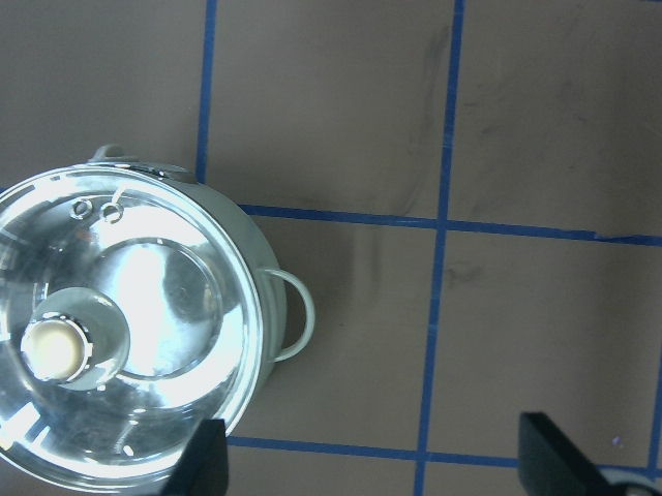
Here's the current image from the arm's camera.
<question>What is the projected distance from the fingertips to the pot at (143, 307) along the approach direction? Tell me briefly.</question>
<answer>Estimated 10.6in.</answer>
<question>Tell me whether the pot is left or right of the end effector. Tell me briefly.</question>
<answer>Pretty sure it's left.</answer>
